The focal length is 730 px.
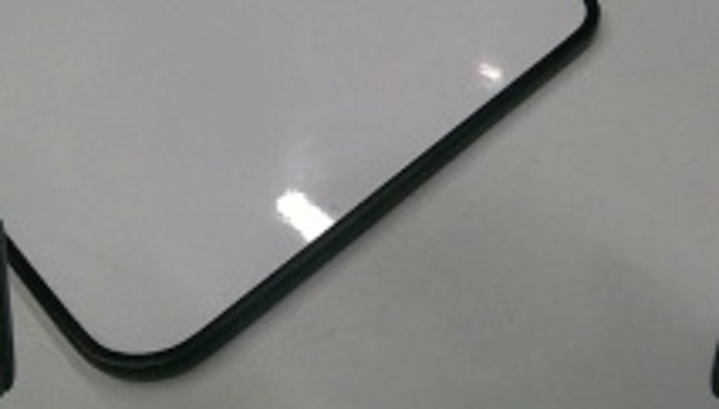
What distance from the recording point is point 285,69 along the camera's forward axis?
197 mm

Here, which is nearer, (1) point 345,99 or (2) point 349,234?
(2) point 349,234

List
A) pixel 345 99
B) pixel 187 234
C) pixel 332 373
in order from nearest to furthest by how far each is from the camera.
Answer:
1. pixel 332 373
2. pixel 187 234
3. pixel 345 99

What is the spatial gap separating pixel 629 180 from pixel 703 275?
26 mm

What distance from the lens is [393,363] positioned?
143mm

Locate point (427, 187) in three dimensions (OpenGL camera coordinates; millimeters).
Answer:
(15, 4, -170)

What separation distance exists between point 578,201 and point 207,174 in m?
0.09

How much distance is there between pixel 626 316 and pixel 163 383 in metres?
0.09

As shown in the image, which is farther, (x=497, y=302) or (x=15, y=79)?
(x=15, y=79)

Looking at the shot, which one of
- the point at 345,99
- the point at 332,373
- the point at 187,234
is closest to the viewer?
the point at 332,373

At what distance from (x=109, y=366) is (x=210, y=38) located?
0.10 meters

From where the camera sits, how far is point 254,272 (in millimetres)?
156

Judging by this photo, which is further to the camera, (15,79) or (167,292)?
(15,79)

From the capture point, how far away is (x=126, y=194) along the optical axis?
173 millimetres

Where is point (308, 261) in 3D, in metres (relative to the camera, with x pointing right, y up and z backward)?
(-0.011, -0.012, -0.157)

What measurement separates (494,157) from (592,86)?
34mm

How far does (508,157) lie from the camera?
17.4 cm

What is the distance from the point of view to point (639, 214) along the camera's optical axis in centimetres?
16.1

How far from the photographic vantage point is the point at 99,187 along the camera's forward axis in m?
0.18

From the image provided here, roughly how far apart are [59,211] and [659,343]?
5.28 inches

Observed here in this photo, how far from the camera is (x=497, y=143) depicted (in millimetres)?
176

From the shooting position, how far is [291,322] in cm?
15.0

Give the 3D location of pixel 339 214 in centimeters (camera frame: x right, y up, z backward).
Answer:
(-0.5, -0.2, -16.4)
